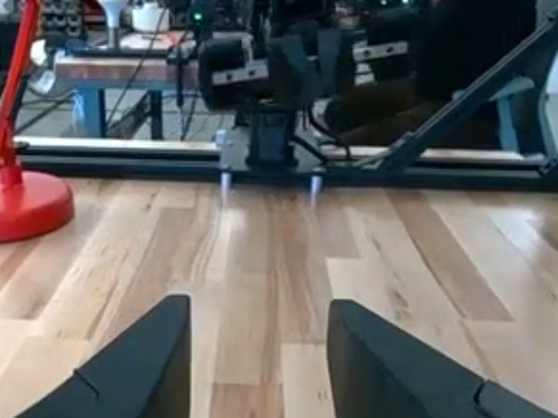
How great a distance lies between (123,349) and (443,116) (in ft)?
2.329

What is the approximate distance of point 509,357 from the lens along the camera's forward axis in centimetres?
43.6

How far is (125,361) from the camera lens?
0.076 meters

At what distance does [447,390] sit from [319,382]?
0.333 m

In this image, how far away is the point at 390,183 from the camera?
30.17 inches

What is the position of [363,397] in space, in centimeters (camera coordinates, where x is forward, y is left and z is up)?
(8.9, -1.2, -2.7)

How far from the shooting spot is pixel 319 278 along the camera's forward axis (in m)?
0.532

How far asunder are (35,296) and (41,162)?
1.054 ft

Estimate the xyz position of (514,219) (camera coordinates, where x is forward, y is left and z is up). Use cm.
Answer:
(68.6, -24.7, -1.2)

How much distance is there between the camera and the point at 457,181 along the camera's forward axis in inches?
30.27

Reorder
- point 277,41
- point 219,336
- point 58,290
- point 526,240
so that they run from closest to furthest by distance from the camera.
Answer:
point 219,336 → point 58,290 → point 277,41 → point 526,240

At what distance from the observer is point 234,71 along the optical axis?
548mm

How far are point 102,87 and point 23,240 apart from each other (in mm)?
1235

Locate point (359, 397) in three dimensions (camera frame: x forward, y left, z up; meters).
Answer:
(0.091, -0.011, -0.027)

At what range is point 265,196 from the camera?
720mm

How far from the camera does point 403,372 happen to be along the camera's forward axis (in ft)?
0.259

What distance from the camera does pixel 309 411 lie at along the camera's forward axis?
36.8 cm

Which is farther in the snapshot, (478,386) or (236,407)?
(236,407)

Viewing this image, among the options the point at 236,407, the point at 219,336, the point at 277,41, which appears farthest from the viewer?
the point at 277,41

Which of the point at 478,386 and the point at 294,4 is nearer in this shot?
the point at 478,386

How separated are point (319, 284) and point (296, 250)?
71mm

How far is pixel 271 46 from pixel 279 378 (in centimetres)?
27.8

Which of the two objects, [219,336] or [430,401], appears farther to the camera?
[219,336]
